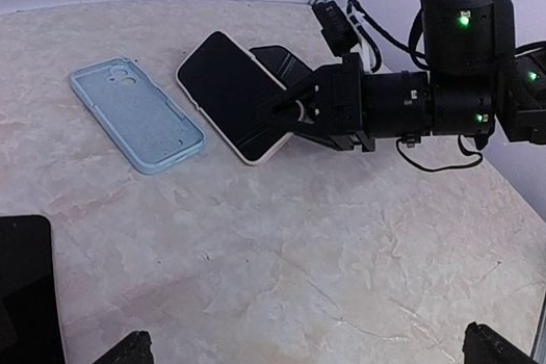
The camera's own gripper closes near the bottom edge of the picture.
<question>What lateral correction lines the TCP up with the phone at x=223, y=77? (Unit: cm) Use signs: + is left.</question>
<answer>8.2</answer>
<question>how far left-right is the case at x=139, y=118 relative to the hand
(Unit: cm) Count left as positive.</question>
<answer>15.4</answer>
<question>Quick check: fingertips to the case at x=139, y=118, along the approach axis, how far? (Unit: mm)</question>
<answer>248</answer>
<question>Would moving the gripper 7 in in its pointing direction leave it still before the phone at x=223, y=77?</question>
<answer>yep</answer>
